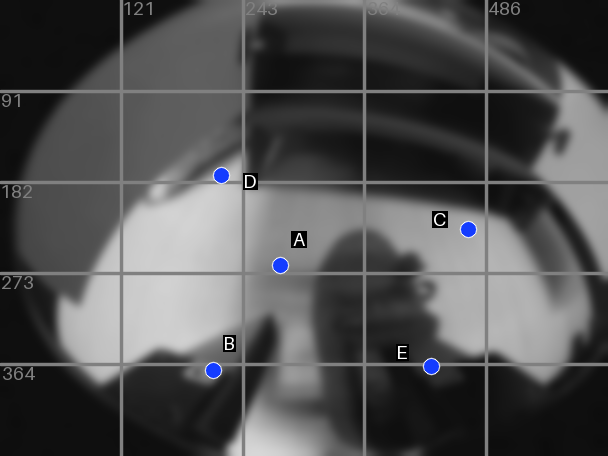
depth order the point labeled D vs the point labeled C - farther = The point labeled D.
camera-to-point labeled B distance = 6.9 cm.
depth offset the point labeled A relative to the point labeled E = 15.1 cm.
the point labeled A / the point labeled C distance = 28.7 cm.
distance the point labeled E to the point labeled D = 37.6 cm.
